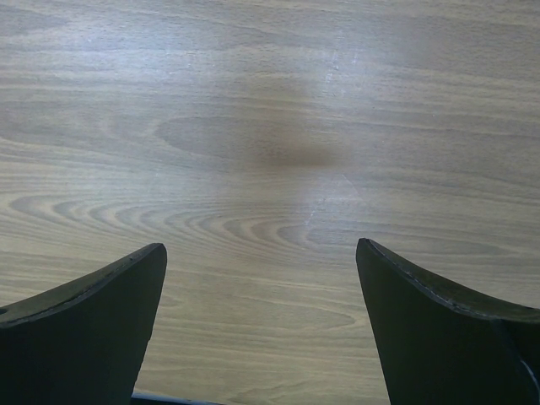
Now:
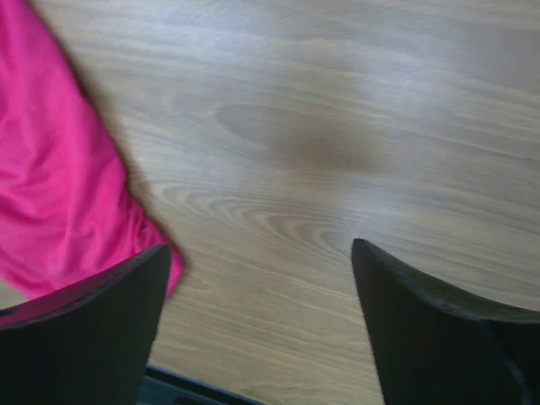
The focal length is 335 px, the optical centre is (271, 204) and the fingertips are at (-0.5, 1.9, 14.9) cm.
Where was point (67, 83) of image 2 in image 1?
out of view
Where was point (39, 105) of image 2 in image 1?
out of view
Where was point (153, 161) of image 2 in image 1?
[101, 187]
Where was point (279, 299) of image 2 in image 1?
[249, 301]
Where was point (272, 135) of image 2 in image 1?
[214, 143]
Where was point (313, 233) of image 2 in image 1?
[270, 231]
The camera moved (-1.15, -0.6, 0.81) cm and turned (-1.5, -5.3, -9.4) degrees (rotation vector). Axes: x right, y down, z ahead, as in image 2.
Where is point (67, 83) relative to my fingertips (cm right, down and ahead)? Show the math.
Match in image 1: out of view, so can't triangulate
Depth by eye ≈ 23.9 cm
Right of the camera ≈ -14.8 cm
Down from the camera ≈ -8.8 cm
From the fingertips = (right, down, depth) − fingertips = (-14.8, -8.8, 23.9) − (-0.5, 1.9, 14.9) = (-14.3, -10.7, 9.0) cm
Between the fingers? no
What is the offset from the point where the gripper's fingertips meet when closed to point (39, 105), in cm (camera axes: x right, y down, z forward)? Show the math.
Match in image 1: out of view, so can't triangulate
Depth by eye ≈ 24.9 cm
Right of the camera ≈ -17.6 cm
Down from the camera ≈ -7.5 cm
From the fingertips = (right, down, depth) − fingertips = (-17.6, -7.5, 24.9) − (-0.5, 1.9, 14.9) = (-17.1, -9.4, 10.0) cm
Between the fingers? no
